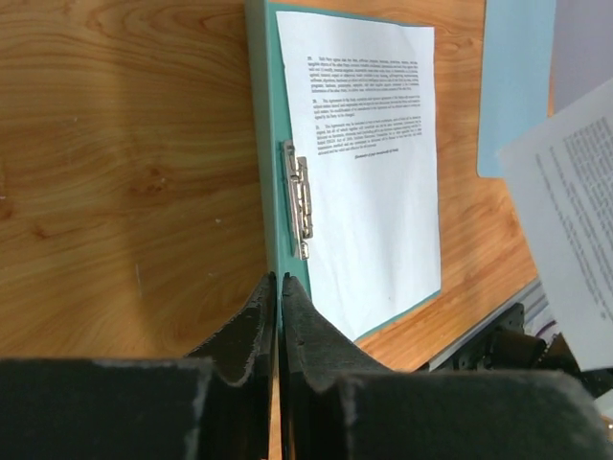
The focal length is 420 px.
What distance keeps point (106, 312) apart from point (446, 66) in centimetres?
44.1

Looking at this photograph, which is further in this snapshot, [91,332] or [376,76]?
[376,76]

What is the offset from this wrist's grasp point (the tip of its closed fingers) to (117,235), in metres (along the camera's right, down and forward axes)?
(-0.110, -0.016, 0.107)

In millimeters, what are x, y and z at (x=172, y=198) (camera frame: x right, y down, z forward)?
(-92, -21, 280)

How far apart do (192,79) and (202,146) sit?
4.6 cm

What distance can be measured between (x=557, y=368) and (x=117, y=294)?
0.52m

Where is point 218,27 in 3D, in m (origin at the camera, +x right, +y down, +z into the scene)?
(-0.063, -0.144, 0.291)

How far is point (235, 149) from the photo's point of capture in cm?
30.9

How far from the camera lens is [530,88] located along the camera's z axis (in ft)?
2.09

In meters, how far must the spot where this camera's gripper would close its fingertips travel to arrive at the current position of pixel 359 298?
0.28

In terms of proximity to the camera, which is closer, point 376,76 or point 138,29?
point 138,29

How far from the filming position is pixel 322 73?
35.5cm

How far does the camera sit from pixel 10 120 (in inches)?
8.40

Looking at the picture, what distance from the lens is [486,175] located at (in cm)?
57.0

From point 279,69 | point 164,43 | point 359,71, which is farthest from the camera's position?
point 359,71

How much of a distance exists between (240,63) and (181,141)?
0.255ft

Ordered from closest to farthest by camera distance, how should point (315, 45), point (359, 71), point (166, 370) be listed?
point (166, 370) < point (315, 45) < point (359, 71)

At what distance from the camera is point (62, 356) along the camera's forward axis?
240mm

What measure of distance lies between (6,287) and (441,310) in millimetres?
455

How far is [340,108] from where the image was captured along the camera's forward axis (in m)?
0.37

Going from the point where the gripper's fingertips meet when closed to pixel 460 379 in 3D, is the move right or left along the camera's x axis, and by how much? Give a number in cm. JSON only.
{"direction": "right", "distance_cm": 2.2}

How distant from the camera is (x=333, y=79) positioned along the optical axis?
0.36 m

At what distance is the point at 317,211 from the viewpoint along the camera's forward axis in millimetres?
363

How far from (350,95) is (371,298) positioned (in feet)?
0.66

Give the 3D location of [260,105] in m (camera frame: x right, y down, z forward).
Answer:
(-0.036, -0.095, 0.317)

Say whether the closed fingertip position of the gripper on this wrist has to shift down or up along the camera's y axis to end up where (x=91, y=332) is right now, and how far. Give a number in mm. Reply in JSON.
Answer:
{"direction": "down", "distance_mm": 45}
